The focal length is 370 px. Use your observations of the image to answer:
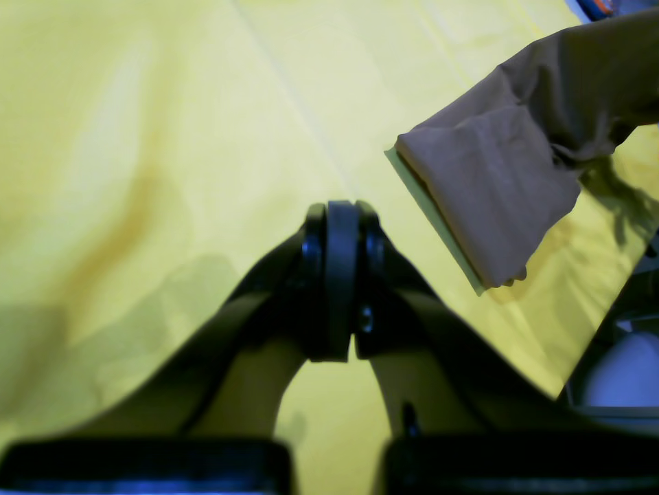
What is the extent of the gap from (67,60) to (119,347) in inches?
6.04

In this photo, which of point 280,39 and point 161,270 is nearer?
point 161,270

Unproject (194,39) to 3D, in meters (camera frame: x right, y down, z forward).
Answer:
(-0.086, -0.132, 0.239)

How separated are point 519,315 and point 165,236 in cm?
26.2

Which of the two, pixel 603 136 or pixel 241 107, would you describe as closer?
pixel 241 107

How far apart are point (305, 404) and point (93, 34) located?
0.233 metres

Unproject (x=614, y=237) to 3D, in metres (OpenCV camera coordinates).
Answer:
(0.322, -0.011, 0.413)

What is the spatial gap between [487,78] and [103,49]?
34.0 centimetres

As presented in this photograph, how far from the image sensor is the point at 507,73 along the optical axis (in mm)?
392

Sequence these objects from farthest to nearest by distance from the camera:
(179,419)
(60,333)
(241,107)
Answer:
(241,107), (60,333), (179,419)

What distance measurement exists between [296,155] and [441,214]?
12.2 centimetres

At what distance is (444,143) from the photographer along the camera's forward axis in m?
0.302

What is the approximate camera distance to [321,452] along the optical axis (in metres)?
0.187

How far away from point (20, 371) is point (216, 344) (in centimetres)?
13.5

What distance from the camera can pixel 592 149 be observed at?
39.3cm

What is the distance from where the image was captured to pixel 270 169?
0.230 meters

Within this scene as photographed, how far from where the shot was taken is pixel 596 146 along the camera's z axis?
15.44 inches

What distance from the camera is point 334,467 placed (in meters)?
0.187

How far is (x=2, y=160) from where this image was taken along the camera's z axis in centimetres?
17.0

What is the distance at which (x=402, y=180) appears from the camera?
28.0cm

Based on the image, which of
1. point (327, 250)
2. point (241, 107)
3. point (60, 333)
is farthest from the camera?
point (241, 107)

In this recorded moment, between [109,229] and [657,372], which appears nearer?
[109,229]

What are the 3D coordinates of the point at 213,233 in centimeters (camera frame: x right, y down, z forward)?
(-6.2, -0.7, 20.1)
